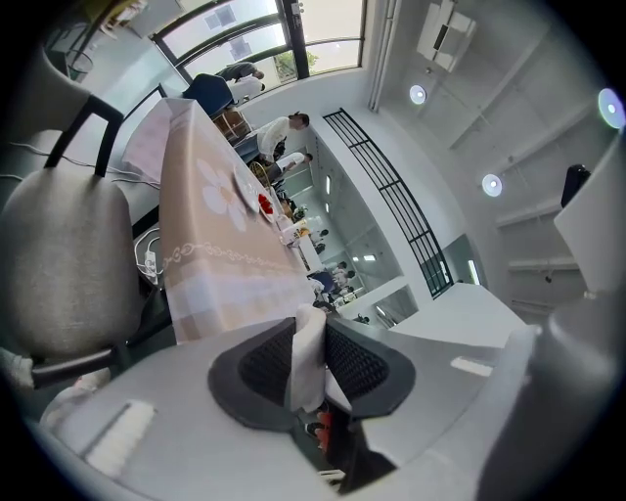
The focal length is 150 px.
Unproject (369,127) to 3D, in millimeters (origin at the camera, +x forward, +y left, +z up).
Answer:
(3614, -1719, 3675)

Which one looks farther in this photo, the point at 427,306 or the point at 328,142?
the point at 328,142

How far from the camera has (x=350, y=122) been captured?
373.9 cm

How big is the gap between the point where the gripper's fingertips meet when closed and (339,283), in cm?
316.1

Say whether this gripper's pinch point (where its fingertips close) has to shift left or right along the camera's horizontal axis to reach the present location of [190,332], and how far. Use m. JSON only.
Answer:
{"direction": "left", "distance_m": 0.152}

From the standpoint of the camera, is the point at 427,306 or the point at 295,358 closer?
the point at 295,358

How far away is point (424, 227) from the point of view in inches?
125.04

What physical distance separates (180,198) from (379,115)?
5.931 m

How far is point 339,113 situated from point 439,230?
470.1 centimetres

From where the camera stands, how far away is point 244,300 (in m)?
0.192

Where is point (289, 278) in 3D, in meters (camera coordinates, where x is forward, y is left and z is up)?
(0.471, 0.078, -0.100)

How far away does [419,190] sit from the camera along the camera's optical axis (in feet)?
10.622

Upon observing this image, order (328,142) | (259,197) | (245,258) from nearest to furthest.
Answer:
(245,258)
(259,197)
(328,142)

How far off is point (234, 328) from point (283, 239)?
48.9 cm

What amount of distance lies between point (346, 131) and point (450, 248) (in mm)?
4445

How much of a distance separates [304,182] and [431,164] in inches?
164.81

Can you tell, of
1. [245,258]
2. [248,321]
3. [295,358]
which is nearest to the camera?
[295,358]

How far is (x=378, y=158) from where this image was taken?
11.596ft

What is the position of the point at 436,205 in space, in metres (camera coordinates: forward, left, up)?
(3.128, -3.242, 1.098)

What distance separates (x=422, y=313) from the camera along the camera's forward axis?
275.1 cm

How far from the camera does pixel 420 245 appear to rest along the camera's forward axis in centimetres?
317.9

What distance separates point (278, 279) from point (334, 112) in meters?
5.711

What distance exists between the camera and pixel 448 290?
2886 millimetres

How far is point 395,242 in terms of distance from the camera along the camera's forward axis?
3.157 meters

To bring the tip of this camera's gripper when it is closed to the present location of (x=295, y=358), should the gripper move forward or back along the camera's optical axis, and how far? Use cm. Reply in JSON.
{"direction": "back", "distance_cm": 2.0}

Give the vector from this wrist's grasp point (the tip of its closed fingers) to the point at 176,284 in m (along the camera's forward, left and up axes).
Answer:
(0.029, 0.174, 0.009)

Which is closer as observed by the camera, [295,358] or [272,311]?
[295,358]
